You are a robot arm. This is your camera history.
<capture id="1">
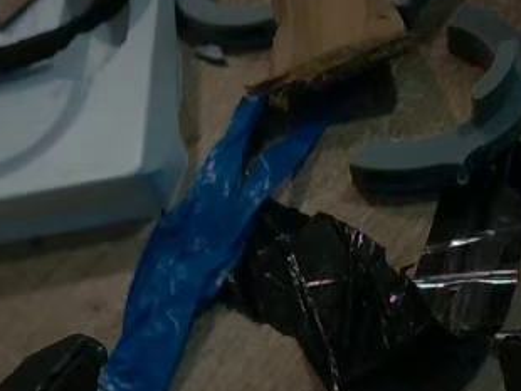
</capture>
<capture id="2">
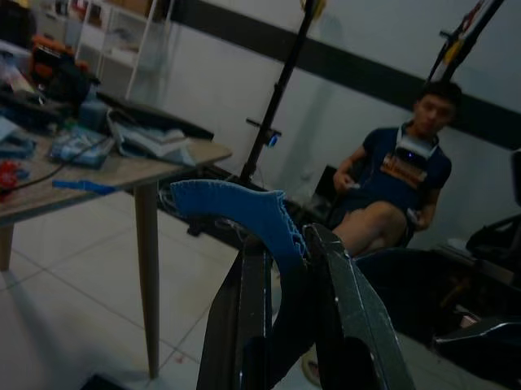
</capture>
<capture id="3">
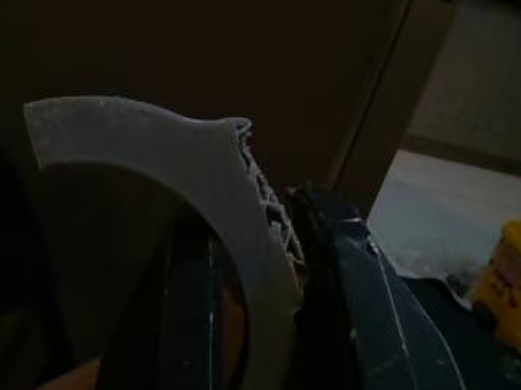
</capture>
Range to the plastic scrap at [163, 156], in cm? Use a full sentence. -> Measured from the camera, the plastic scrap at [163, 156] is 8.3 cm away.
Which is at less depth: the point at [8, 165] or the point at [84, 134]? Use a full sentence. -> Between the point at [8, 165] and the point at [84, 134], the one more in the foreground is the point at [84, 134].
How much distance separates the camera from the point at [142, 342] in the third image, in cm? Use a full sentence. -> The camera sees the point at [142, 342] in the third image at a depth of 7.5 cm.
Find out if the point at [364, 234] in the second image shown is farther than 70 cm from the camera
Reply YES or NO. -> YES
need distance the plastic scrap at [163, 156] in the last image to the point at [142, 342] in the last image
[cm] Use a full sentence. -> The distance from the plastic scrap at [163, 156] in the last image to the point at [142, 342] in the last image is 2.3 cm.
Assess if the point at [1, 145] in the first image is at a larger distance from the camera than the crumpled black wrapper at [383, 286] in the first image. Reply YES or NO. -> YES
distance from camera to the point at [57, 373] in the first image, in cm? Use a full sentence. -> The camera sees the point at [57, 373] in the first image at a depth of 8.6 cm.
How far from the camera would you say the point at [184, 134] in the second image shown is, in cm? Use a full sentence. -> The point at [184, 134] in the second image shown sits 74.8 cm from the camera.
